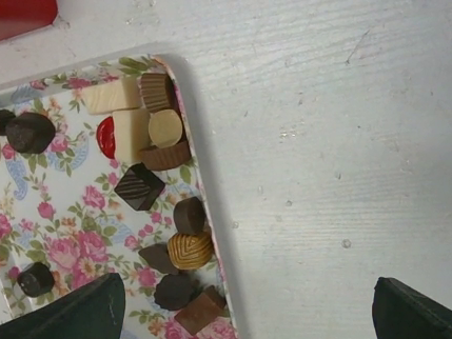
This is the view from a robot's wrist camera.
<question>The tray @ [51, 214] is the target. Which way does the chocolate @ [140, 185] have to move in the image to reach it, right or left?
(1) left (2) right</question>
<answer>(1) left</answer>
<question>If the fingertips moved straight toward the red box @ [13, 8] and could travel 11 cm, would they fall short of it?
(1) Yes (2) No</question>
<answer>(1) Yes</answer>
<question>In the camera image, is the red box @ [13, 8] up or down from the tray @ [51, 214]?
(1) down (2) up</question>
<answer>(2) up</answer>
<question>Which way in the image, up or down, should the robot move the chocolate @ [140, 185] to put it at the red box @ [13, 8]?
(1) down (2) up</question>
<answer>(2) up</answer>
